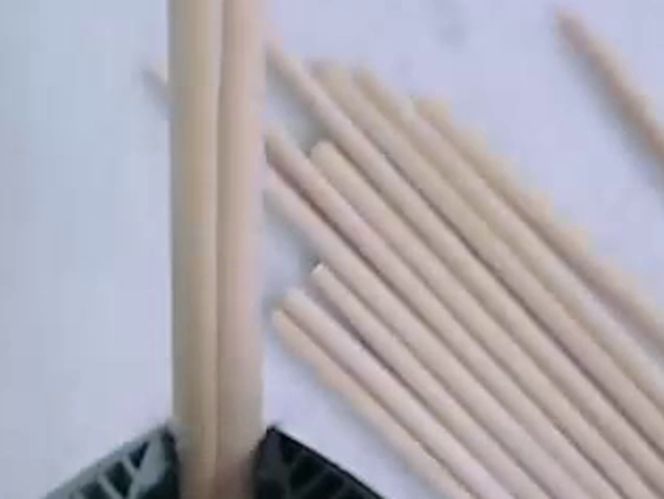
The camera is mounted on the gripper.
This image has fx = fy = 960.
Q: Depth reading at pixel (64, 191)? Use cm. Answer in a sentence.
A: Its depth is about 20.8 cm.
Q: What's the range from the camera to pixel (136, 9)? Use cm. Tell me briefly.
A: Close to 20.7 cm.
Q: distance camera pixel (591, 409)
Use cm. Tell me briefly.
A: About 21.8 cm.
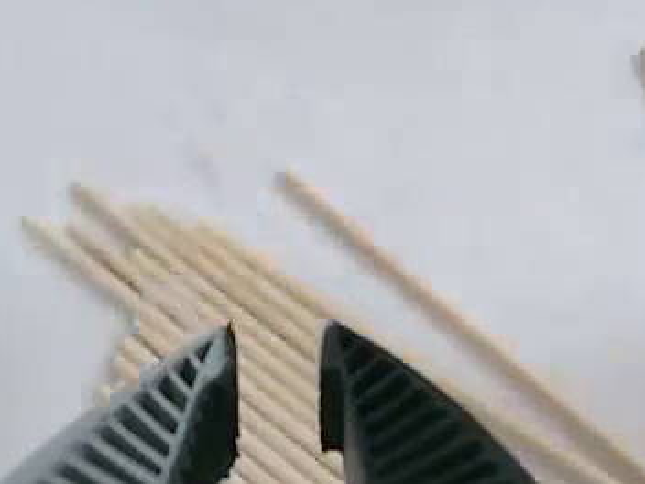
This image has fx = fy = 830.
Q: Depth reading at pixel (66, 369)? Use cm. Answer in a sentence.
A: Its depth is about 26.6 cm.
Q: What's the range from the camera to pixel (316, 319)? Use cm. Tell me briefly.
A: Close to 27.9 cm.
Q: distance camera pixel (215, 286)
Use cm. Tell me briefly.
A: About 28.4 cm.
